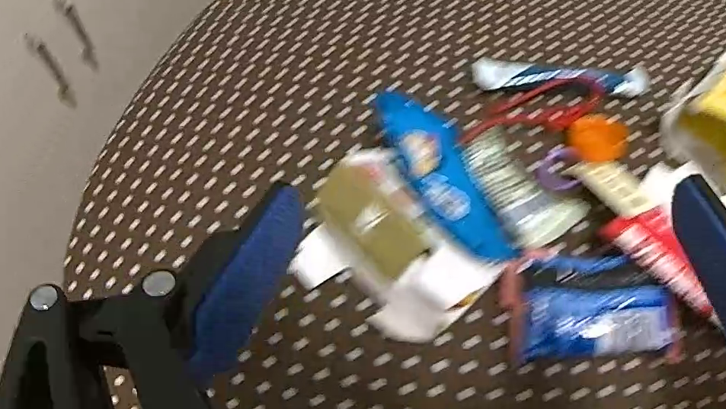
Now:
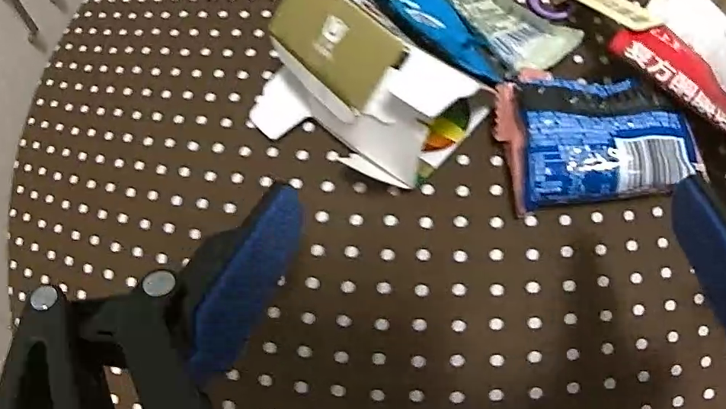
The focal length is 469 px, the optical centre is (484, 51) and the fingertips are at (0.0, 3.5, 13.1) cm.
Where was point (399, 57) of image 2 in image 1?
[426, 250]
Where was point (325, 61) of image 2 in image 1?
[362, 237]
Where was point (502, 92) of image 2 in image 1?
[509, 268]
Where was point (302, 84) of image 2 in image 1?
[340, 243]
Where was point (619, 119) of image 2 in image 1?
[608, 293]
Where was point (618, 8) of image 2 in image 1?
[618, 189]
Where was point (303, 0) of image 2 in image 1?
[344, 186]
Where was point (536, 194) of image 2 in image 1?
[531, 354]
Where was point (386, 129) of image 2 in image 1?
[412, 303]
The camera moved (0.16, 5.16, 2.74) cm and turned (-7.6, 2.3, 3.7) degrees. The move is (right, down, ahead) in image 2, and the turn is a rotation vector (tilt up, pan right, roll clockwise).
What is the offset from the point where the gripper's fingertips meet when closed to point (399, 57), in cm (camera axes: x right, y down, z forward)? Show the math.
Match in image 1: (426, 250)
Lens distortion: too large to triangulate
Depth ≈ 14.4 cm
Right of the camera = (x − centre x) × depth / focal length = (399 − 484) × 14.4 / 469 = -2.6 cm
Down from the camera = (y − centre y) × depth / focal length = (57 − 51) × 14.4 / 469 = 0.2 cm
From the fingertips = (right, down, depth) − fingertips = (-2.6, 0.2, 14.4) − (0.0, 3.5, 13.1) = (-2.6, -3.3, 1.3) cm
Would the fingertips close on that exact spot? no
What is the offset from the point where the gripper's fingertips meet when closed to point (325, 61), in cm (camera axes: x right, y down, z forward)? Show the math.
Match in image 1: (362, 237)
Lens distortion: too large to triangulate
Depth ≈ 15.0 cm
Right of the camera ≈ -5.3 cm
Down from the camera ≈ 0.3 cm
From the fingertips = (right, down, depth) − fingertips = (-5.3, 0.3, 15.0) − (0.0, 3.5, 13.1) = (-5.3, -3.2, 1.9) cm
Would the fingertips close on that exact spot? no
